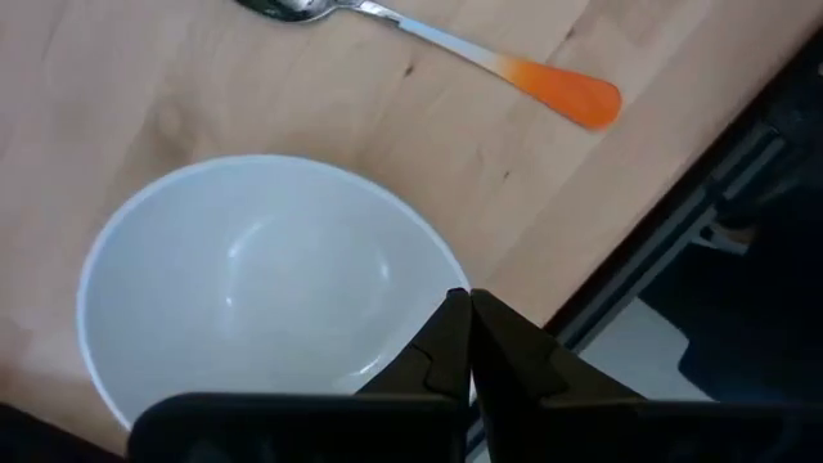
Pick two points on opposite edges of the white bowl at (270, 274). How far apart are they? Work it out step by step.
Real size: about 13.1 cm
Opposite edges: (77, 308), (449, 250)
Apparent size = sqrt((449 - 77)^2 + (308 - 250)^2) = 376 px
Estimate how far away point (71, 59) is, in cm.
18.8
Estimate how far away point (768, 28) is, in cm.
20.0
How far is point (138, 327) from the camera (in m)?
0.165
